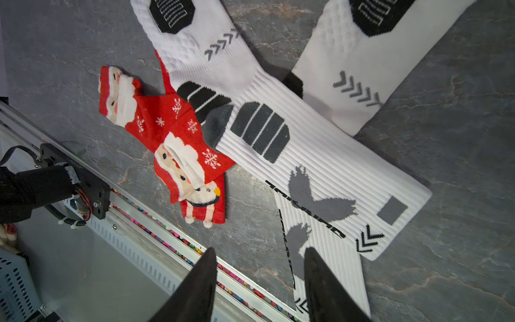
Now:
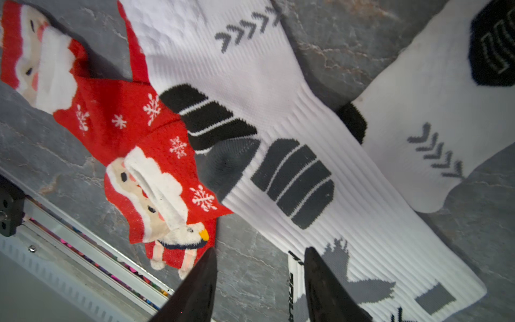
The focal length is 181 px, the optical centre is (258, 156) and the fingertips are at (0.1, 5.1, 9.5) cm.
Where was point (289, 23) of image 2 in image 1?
[247, 34]
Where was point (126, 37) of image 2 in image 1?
[160, 68]
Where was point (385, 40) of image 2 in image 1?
[306, 27]
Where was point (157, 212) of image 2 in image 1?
[186, 179]
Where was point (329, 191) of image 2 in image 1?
[286, 133]
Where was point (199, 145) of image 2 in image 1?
[201, 118]
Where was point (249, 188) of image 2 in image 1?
[231, 136]
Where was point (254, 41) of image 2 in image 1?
[226, 49]
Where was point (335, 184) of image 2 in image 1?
[288, 127]
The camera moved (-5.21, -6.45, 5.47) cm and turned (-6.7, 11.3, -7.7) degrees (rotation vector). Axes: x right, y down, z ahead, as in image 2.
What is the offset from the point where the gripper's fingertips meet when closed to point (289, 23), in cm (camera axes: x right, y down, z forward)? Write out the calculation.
In image 1: (247, 34)
Lens distortion: small
Corrected for the turn = (247, 34) rotated by (6.7, -11.3, 7.7) degrees = (228, -6)
Disparity in x = 228 - 289 = -61 px
Pixels from centre = 228 - 258 = -30 px
Depth = (focal length * move right - pixels from centre * move ahead) / disparity = (181 * (-5.21) - (-30) * 5.47) / (-61) = (-943.01 - (-164.1)) / (-61) = -778.91 / (-61) = 12.8 cm
Right of the camera ~ 2.2 cm
Down from the camera ~ -8.8 cm
From the fingertips = (right, down, depth) - fingertips = (2.2, -8.8, 12.8) - (0.1, 5.1, 9.5) = (2.1, -13.9, 3.3) cm
Would closing now pinch that exact spot? no
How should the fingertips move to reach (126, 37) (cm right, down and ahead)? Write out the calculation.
In image 1: (160, 68)
Lens distortion: small, but non-square pixels can throw off triangulation
Depth ~ 14.3 cm
Right of the camera ~ -10.5 cm
Down from the camera ~ -8.8 cm
From the fingertips = (right, down, depth) - fingertips = (-10.5, -8.8, 14.3) - (0.1, 5.1, 9.5) = (-10.6, -13.9, 4.8) cm
Would closing now pinch that exact spot? no
